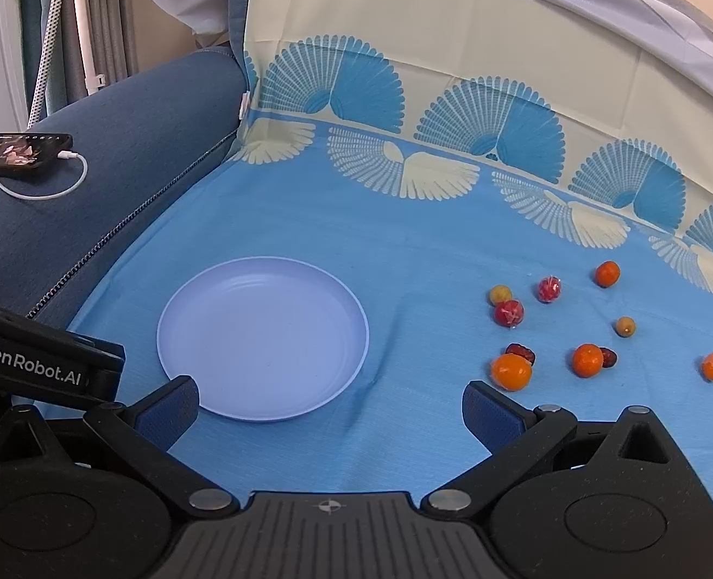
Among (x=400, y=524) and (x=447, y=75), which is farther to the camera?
(x=447, y=75)

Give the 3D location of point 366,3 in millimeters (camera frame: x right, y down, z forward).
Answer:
(24, -475, 555)

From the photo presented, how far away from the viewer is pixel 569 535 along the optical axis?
4.5 centimetres

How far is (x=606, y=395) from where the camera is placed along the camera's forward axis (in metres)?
0.366

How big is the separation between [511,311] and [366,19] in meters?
0.519

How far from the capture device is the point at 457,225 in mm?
554

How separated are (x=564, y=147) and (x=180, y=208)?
0.628 meters

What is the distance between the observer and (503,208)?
23.56 inches

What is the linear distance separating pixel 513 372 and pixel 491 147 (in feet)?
1.457

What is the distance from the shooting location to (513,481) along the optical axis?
0.063 metres

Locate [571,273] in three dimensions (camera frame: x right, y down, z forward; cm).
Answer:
(29.7, -2.1, 50.4)

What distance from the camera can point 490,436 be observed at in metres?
0.111

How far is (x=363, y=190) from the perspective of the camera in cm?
59.5

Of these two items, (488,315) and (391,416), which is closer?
(391,416)

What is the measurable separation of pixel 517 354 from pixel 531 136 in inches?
16.88

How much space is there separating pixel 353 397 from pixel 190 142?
0.433m

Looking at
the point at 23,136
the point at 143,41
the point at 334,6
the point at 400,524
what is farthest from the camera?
the point at 143,41

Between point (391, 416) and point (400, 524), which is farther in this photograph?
point (391, 416)

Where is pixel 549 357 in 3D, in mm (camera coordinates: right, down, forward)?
(209, 73, 400)

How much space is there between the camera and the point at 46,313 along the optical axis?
1.006 ft

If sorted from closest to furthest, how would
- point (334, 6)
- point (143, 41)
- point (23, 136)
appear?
1. point (23, 136)
2. point (334, 6)
3. point (143, 41)

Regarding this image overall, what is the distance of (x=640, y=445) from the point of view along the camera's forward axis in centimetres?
7.4

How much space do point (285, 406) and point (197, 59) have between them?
0.609 m
